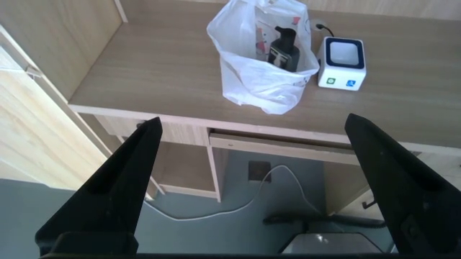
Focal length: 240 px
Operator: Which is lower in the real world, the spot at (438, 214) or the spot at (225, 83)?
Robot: The spot at (225, 83).
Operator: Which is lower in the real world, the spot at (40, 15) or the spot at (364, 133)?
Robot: The spot at (40, 15).
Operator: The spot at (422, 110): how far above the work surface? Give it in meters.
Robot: 0.000 m.
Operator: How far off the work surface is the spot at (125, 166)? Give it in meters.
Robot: 0.325 m.
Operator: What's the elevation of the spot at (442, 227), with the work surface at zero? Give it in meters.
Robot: 0.333 m.
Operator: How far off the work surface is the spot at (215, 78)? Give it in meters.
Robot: 0.000 m.
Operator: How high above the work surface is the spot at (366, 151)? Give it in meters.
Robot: 0.313 m.
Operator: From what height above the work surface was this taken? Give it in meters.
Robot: 0.408 m.
